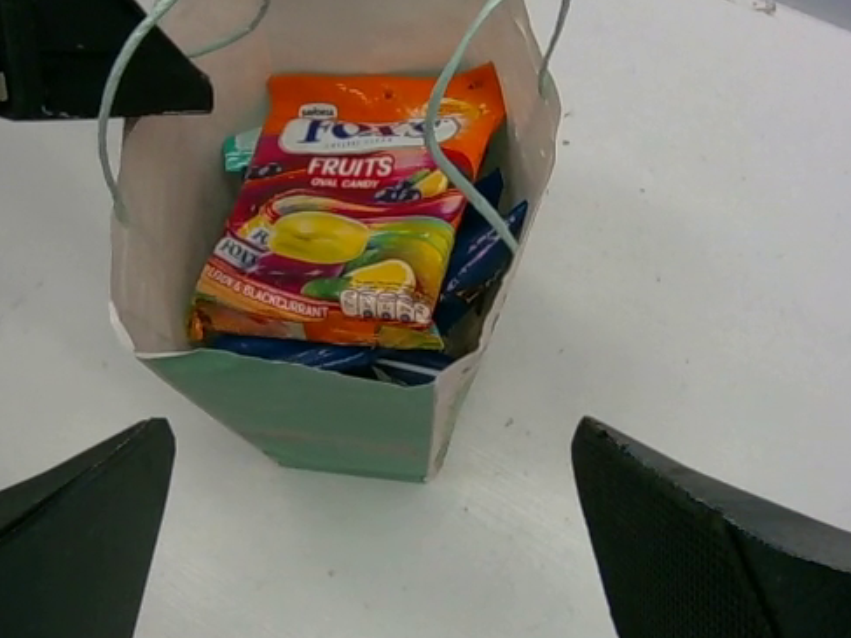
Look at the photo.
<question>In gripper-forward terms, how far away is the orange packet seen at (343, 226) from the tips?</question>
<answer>It's 15.9 centimetres.</answer>
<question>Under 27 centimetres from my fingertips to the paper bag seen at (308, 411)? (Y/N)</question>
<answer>Y</answer>
